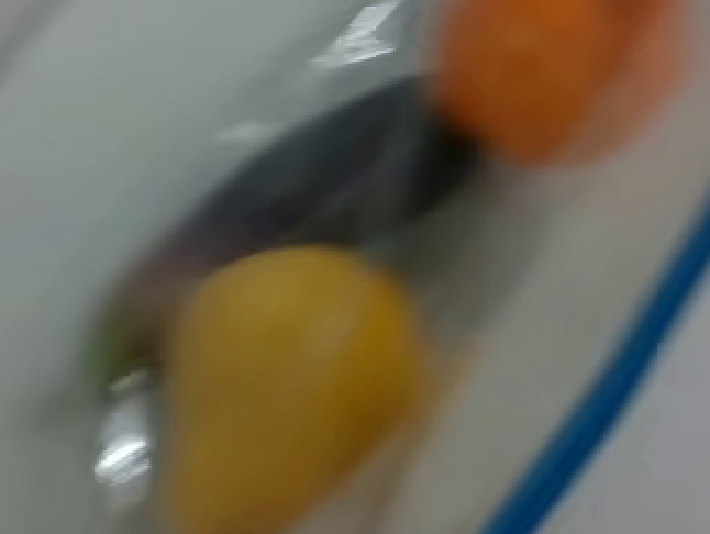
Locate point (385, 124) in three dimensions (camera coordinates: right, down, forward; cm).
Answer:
(1.0, -4.5, 42.1)

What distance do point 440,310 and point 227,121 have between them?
0.411ft

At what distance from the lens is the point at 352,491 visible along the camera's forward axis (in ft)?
1.413

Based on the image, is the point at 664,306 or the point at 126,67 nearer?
the point at 664,306

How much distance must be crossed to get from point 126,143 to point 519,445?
20.6 centimetres

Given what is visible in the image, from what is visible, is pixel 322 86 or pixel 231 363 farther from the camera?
pixel 322 86

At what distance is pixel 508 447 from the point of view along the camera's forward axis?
1.375ft

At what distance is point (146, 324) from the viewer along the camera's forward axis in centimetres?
42.8

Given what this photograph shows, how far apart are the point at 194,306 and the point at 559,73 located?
12.6 centimetres

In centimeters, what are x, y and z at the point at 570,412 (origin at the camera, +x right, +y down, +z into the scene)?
(6.7, 4.5, 41.7)

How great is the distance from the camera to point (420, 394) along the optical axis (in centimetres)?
38.1

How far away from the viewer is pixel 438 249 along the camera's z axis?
43.0cm

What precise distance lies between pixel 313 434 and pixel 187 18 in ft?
0.806

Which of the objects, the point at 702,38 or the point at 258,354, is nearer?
the point at 258,354

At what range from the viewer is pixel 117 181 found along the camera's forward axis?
0.519 meters

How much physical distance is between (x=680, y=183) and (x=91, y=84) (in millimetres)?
247

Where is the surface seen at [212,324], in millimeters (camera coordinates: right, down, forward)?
(-40, 16, 374)

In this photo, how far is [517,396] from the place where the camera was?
425 mm

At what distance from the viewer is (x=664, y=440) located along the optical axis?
1.326 ft

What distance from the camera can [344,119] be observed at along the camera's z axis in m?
0.433

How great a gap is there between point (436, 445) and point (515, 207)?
8.5cm
